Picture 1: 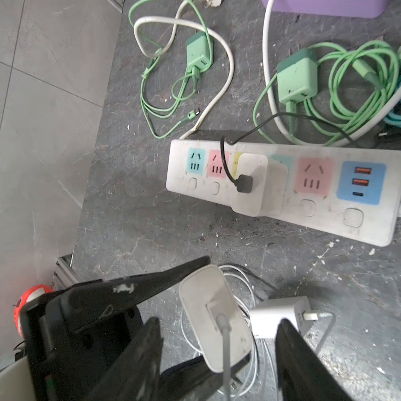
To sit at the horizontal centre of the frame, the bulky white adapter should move left.
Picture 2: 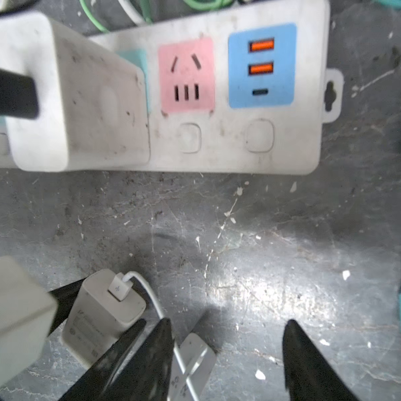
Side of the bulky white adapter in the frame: left.
